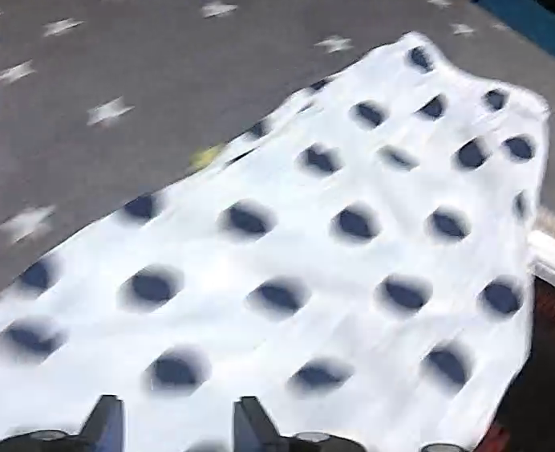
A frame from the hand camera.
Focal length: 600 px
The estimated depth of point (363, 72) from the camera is 38.1 cm.
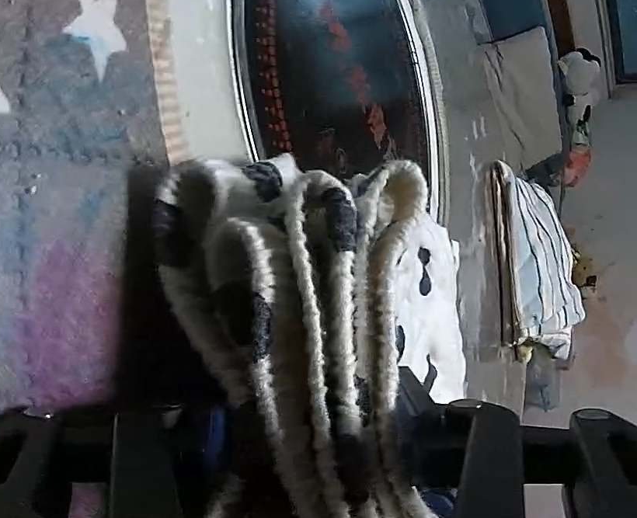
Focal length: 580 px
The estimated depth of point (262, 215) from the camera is 12.2 cm.
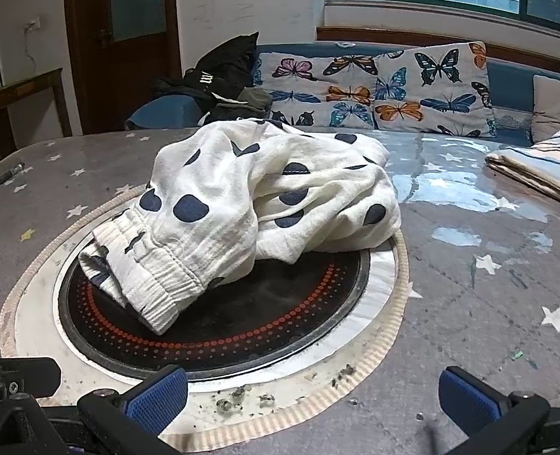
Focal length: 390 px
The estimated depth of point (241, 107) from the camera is 156.0 cm.
